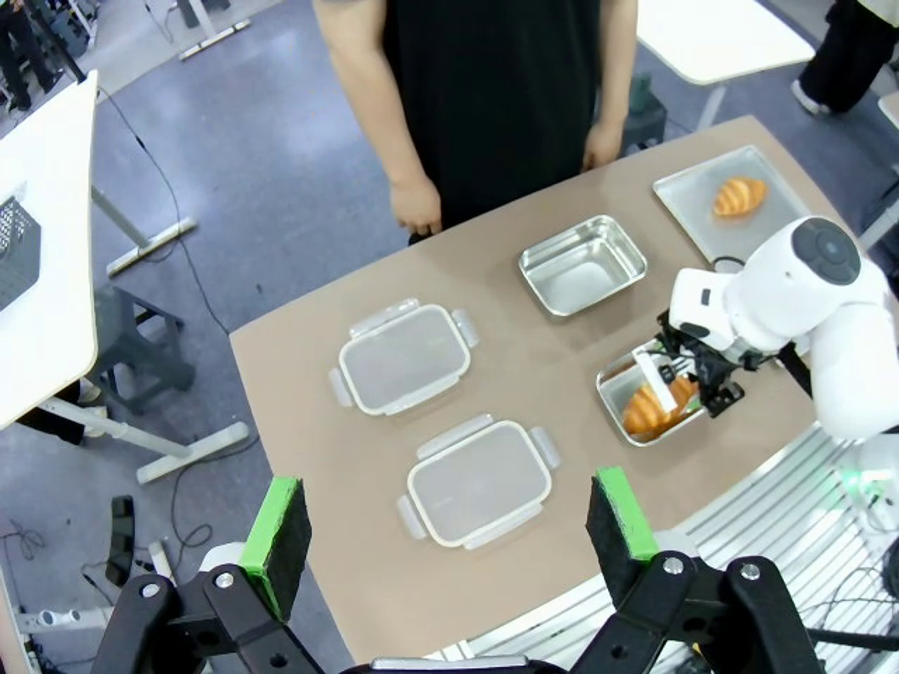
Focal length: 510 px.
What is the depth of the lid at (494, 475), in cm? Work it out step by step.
Real size ≈ 19.0 cm
Opposite edges: (421, 516), (537, 452)
Apparent size = √((537 − 421)² + (516 − 452)²) = 132 px
Depth = focal length × real size / apparent size = 510 × 19.0 / 132 = 73.4 cm
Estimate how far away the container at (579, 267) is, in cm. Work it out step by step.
Real size ≈ 12.5 cm
Opposite edges: (566, 231), (600, 300)
Apparent size = √((600 − 566)² + (300 − 231)²) = 77 px
Depth = focal length × real size / apparent size = 510 × 12.5 / 77 = 82.8 cm
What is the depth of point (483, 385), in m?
0.762
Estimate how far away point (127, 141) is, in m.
2.307
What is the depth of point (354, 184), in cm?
202.7
